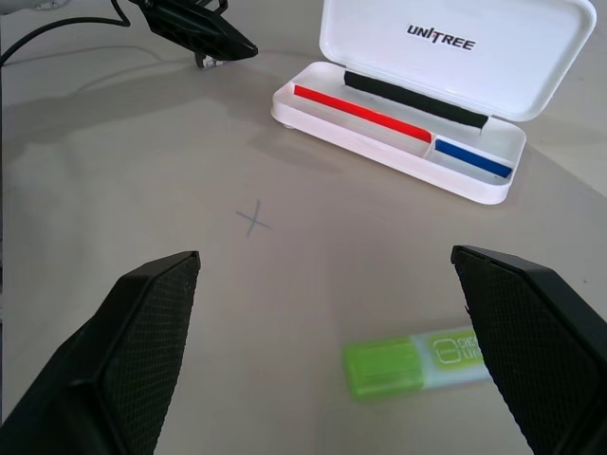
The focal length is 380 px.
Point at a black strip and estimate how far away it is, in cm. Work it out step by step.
Pixel: (412, 100)
Opposite edges: (344, 76), (484, 123)
Size in the image = √((484 − 344)² + (123 − 76)²) = 148 px
Real size ≈ 13.2 cm
Depth = focal length × real size ÷ size in the image = 380 × 13.2 ÷ 148 = 33.9 cm
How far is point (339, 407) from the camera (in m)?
0.179
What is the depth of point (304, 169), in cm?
29.0
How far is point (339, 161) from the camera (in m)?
0.296
